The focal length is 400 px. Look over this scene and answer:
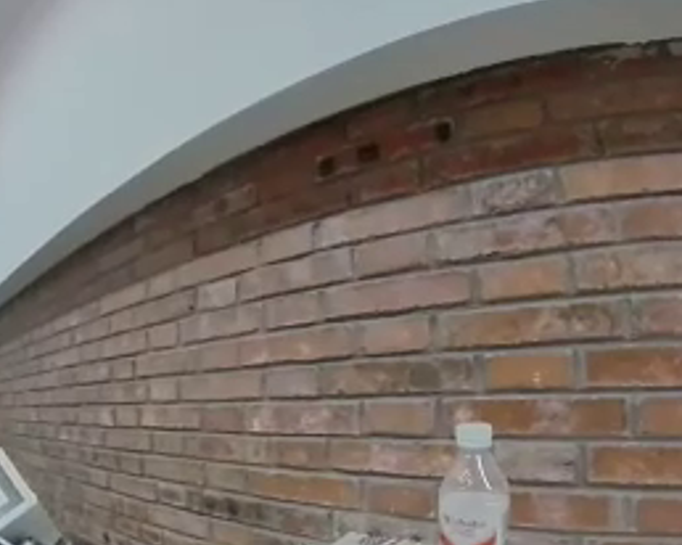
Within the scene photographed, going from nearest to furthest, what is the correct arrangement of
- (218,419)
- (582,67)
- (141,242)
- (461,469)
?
1. (461,469)
2. (582,67)
3. (218,419)
4. (141,242)

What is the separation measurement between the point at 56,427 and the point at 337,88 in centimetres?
130.3

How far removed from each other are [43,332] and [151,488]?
0.825 meters

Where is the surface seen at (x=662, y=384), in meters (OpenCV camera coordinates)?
(0.374, 0.105, 0.377)

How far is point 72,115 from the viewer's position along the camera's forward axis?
0.991 meters

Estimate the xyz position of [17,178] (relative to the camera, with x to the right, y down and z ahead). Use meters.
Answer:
(-1.096, -0.392, 1.219)

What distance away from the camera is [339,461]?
0.560 meters

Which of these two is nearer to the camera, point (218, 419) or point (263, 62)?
point (263, 62)

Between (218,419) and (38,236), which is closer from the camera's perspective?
(218,419)

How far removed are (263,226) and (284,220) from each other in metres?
0.048

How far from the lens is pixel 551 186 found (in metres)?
0.502

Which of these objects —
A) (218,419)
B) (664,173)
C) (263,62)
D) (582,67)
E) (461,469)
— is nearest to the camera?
(461,469)

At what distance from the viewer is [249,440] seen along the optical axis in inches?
25.96

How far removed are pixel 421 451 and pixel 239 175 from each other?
2.002ft

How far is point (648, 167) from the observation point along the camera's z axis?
1.457ft

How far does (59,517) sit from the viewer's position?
1.050 metres

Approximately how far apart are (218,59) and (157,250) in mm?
441

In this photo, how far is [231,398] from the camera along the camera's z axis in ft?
2.305

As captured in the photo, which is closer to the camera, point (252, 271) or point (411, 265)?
point (411, 265)

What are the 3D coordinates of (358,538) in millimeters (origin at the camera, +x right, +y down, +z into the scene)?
(25, 384, 496)

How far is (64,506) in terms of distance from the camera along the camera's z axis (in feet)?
3.389

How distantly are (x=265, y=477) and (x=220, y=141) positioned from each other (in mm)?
584

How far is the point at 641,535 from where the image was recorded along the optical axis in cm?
33.5
